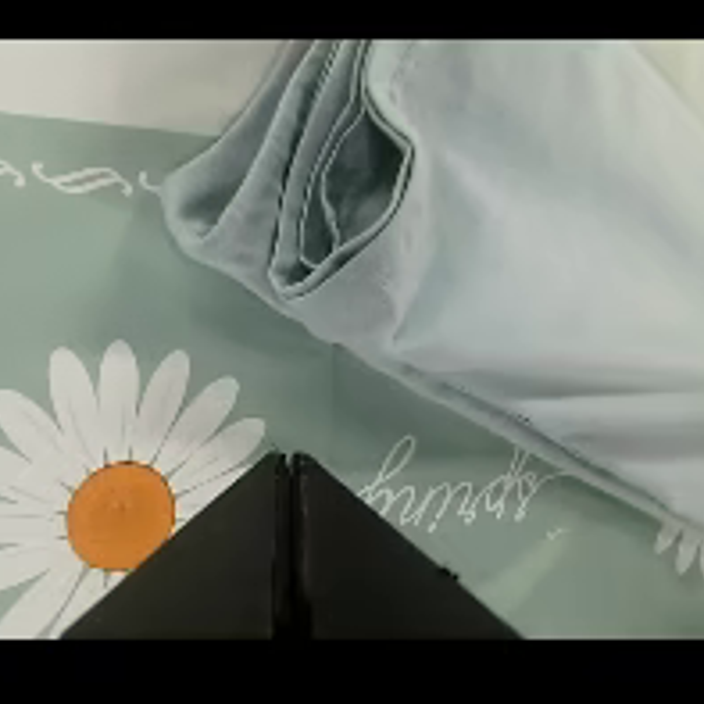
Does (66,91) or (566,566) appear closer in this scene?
(66,91)

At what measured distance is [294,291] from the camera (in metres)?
0.30

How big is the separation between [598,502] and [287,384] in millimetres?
173

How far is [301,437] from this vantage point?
32.0 cm

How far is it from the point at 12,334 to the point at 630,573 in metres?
0.31

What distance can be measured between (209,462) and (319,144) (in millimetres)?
122

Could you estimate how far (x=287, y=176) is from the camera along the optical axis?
311 millimetres

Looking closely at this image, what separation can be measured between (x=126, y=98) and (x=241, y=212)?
5.4 cm

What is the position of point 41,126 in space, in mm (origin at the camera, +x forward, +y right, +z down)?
(265, -98, -71)

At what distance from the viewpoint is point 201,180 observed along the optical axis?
29.4 cm

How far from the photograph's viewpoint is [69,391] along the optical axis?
0.901 feet

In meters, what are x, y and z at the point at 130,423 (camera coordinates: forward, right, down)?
(0.286, -0.075, 0.024)

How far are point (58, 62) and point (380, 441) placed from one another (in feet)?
0.59

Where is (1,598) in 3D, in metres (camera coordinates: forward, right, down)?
(0.267, -0.111, 0.079)

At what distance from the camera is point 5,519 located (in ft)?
0.87

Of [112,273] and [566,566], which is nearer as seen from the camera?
[112,273]

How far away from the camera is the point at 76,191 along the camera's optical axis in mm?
272

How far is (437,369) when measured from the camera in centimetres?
33.4

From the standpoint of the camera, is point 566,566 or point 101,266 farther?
point 566,566

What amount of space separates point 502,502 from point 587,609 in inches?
3.06

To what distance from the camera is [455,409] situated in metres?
0.36
